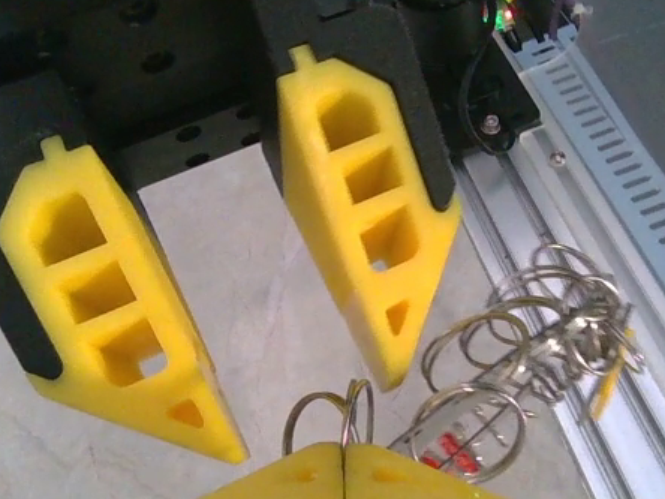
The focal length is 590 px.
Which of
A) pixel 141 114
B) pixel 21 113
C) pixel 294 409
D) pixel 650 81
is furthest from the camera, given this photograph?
pixel 650 81

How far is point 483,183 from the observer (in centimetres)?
40.2

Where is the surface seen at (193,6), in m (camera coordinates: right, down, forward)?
(-0.026, -0.045, 0.109)

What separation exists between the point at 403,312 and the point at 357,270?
0.48 inches

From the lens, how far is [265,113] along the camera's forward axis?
0.419 ft

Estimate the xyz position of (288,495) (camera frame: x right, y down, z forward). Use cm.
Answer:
(-0.6, 3.1, 7.4)

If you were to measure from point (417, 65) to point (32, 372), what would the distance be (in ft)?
0.28

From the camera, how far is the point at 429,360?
34.7 centimetres

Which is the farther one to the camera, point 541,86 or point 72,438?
point 541,86

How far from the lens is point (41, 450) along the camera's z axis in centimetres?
39.0

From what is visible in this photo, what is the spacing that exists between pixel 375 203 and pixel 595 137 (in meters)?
0.34

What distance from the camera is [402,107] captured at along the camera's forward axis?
0.11 metres

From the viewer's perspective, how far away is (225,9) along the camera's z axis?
113 millimetres

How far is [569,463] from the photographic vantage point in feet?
1.02

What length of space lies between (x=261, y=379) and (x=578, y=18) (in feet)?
1.16

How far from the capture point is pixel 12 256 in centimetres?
9.3

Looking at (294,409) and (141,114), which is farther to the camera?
(294,409)

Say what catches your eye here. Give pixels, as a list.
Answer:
- small split ring [346, 411]
- red tag [451, 448]
